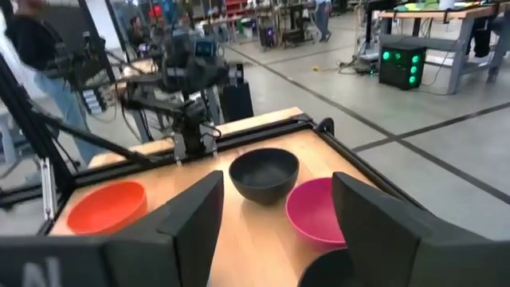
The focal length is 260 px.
<question>Please give the three-axis offset from the jaws to the pink bowl at column 308, row 206. Report lengths in cm.</question>
<answer>right by 9.0 centimeters; down by 22.5 centimeters; forward by 31.3 centimeters</answer>
